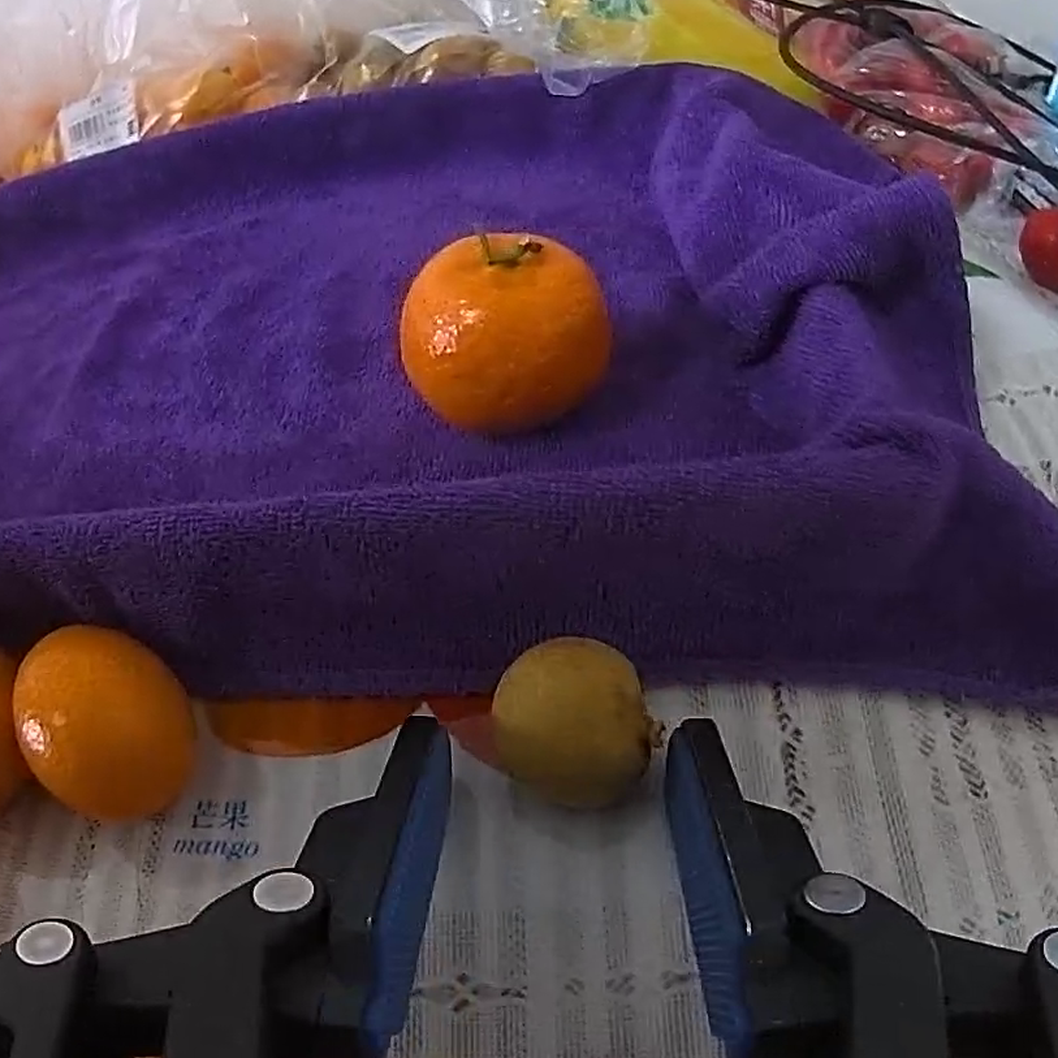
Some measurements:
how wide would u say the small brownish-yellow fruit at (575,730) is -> Roughly 1.0 inches.
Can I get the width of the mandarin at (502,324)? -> Roughly 1.7 inches.
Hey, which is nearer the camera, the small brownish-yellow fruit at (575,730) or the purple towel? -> The small brownish-yellow fruit.
